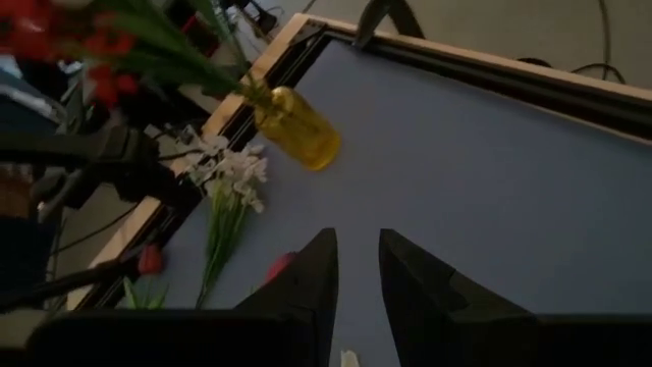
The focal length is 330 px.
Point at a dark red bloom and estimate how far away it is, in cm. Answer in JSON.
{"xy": [150, 261], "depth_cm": 49.8}
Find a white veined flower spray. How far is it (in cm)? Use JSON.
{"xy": [238, 172], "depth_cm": 45.2}
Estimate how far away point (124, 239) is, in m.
0.643
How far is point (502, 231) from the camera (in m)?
0.273
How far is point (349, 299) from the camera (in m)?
0.322
